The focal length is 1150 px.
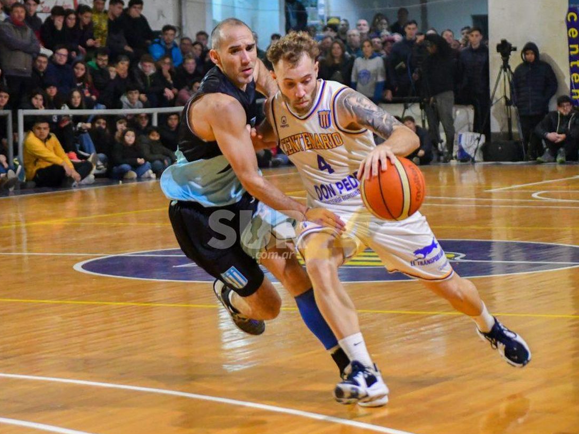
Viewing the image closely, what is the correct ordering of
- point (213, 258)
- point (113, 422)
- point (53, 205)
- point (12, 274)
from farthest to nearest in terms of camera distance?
1. point (53, 205)
2. point (12, 274)
3. point (213, 258)
4. point (113, 422)

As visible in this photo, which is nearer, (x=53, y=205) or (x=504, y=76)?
(x=53, y=205)

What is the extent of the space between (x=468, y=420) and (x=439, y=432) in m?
0.20

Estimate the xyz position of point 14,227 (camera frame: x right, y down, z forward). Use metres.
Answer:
(-2.97, 0.11, 12.40)

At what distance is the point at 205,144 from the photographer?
18.1ft

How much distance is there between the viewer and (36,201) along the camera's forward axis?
50.2 ft

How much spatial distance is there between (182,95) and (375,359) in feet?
47.3

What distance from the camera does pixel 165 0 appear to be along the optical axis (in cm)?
2330

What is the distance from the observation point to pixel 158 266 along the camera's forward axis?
9.32 meters

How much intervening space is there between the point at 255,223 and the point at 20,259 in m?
5.03

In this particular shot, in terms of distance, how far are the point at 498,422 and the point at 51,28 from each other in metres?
15.4

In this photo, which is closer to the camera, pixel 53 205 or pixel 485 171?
pixel 53 205

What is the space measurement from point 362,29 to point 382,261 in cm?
1905

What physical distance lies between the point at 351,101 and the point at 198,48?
616 inches

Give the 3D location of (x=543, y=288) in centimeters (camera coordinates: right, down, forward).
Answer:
(167, 47, 757)

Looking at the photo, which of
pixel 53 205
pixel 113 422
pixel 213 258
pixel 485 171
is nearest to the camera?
pixel 113 422

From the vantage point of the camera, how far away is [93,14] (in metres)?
19.5

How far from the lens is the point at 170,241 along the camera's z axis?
35.6ft

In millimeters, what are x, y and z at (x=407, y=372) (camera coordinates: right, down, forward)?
(556, 732, 5420)

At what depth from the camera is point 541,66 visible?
2029cm

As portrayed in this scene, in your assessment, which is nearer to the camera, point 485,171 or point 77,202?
point 77,202

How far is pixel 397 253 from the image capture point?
5111mm

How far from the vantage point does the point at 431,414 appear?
4.61 m
